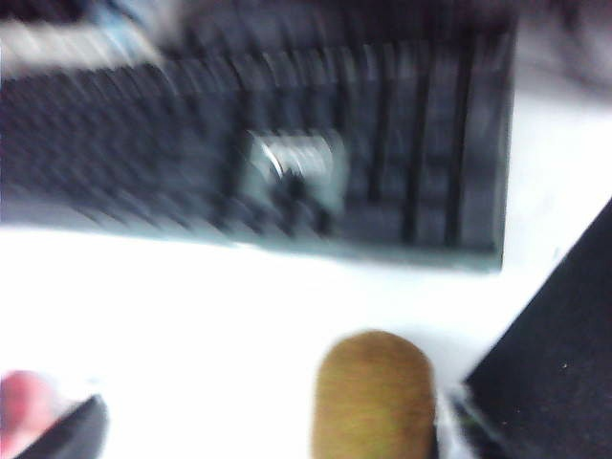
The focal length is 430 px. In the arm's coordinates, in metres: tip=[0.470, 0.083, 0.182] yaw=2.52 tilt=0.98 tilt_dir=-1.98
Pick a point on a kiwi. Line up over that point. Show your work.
Kiwi: pixel (373, 394)
Spot straight below the gripper: (359, 405)
Gap right in the picture ≈ 0.007 m
Gap up in the picture ≈ 0.005 m
Picture right, in the arm's axes = (cos(yaw), sin(yaw)) = (cos(2.52), sin(2.52)) = (-0.813, 0.582)
Picture up, in the arm's axes = (-sin(yaw), cos(yaw)) = (-0.582, -0.813)
Move = gap right × picture right + gap up × picture up = 0.007 × (-0.813, 0.582) + 0.005 × (-0.582, -0.813) = (-0.009, 0.000) m
Target = tip + move = (0.470, 0.083) + (-0.009, 0.000) = (0.461, 0.083) m
Length of the move = √((-0.009)² + 0.000²) = 0.009 m
Lined up to begin with (within 0.02 m)? 0.009 < 0.02, so yes
